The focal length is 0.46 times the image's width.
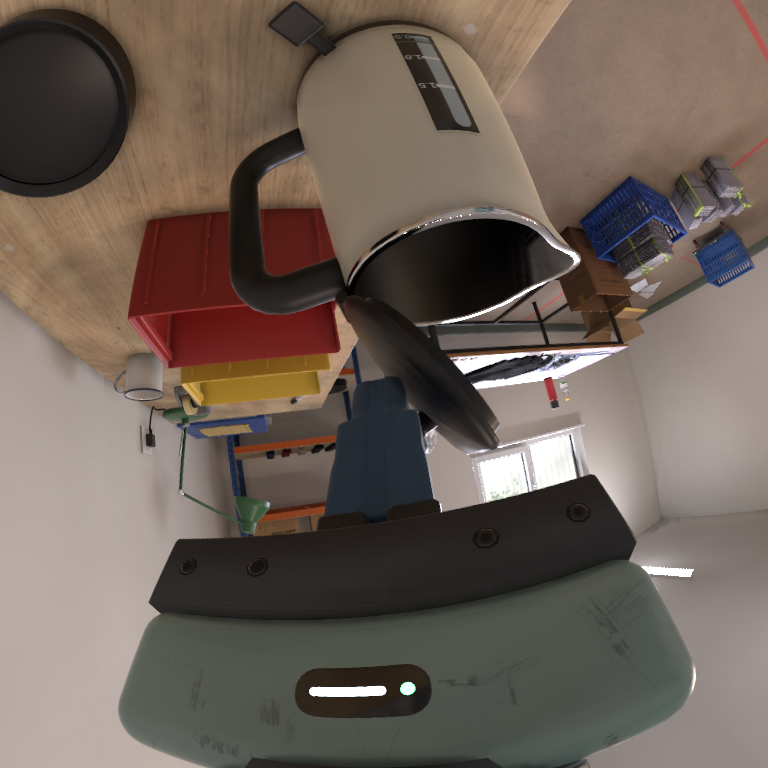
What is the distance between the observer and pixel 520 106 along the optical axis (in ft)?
3.324

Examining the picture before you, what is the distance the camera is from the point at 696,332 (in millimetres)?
2954

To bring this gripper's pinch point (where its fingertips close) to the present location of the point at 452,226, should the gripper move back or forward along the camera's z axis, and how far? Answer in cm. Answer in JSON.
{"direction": "forward", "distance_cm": 11.4}

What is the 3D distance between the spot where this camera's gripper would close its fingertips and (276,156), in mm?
215

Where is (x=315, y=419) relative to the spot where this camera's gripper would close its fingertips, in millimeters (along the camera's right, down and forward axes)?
(-515, 257, 2483)

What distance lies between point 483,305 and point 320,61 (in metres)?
0.214

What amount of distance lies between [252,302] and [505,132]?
0.577 ft

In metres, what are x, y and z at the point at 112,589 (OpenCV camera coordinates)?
(-0.570, 0.432, 0.506)

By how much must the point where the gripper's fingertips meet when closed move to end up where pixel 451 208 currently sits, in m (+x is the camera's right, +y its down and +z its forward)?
(0.028, -0.083, -0.019)

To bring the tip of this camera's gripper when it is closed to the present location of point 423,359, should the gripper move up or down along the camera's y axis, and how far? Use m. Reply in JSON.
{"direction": "up", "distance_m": 0.018}

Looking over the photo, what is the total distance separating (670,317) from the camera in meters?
3.277

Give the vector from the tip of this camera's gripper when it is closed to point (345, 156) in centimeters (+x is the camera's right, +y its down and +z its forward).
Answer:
(-2.0, -12.9, 0.6)

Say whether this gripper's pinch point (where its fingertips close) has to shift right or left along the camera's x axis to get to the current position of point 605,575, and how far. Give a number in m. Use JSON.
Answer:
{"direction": "right", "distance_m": 0.034}

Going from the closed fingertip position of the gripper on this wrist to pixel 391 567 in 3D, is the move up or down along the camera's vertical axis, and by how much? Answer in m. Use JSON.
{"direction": "down", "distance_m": 0.021}

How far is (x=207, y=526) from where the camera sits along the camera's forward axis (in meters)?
1.570

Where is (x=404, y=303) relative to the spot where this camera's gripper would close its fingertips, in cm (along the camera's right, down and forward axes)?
(1.4, -6.7, 9.3)

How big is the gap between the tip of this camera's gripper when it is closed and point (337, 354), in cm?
71.4

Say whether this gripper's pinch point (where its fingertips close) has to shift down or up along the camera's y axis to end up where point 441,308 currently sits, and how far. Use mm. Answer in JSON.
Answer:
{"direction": "up", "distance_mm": 64}

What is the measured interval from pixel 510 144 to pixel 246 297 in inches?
6.83

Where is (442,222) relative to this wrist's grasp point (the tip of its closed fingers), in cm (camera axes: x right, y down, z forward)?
(2.4, -7.7, -1.7)
